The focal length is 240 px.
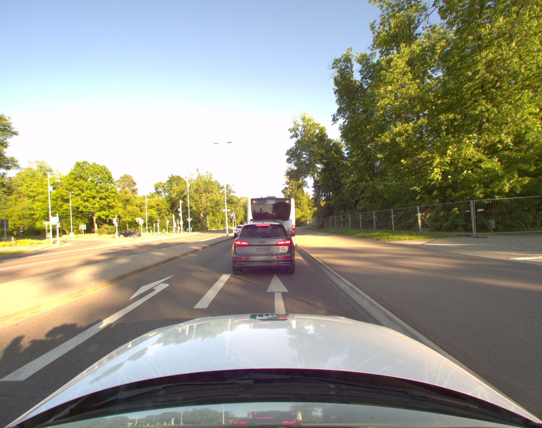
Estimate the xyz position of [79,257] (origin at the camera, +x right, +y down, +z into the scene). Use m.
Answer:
(-10.21, 2.29, 12.51)

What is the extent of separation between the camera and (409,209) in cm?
1826

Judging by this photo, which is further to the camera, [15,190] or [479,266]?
[15,190]

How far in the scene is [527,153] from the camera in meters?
13.8

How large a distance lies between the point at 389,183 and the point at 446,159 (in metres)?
4.81

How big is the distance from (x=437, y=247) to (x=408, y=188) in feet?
32.7

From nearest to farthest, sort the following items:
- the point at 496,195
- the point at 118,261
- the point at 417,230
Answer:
the point at 118,261, the point at 496,195, the point at 417,230

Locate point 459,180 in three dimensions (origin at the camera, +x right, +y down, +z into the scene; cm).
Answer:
(1206, -206, 1566)

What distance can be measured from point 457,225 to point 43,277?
21.6m

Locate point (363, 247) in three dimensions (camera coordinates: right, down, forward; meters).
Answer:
(4.50, 1.63, 11.68)

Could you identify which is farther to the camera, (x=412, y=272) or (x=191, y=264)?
(x=191, y=264)

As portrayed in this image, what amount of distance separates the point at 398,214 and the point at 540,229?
836 centimetres

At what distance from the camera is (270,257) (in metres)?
6.58

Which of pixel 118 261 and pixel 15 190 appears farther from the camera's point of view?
pixel 15 190

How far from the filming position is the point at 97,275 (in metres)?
6.73

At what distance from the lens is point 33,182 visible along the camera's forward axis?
231 feet

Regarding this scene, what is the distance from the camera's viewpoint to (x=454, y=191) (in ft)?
54.1

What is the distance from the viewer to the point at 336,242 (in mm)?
15361

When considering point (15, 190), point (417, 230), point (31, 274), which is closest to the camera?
point (31, 274)

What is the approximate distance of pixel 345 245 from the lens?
13.1 meters

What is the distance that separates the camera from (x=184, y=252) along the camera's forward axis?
12.7 m

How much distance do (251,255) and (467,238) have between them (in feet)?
40.0

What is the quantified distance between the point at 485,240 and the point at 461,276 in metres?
8.19
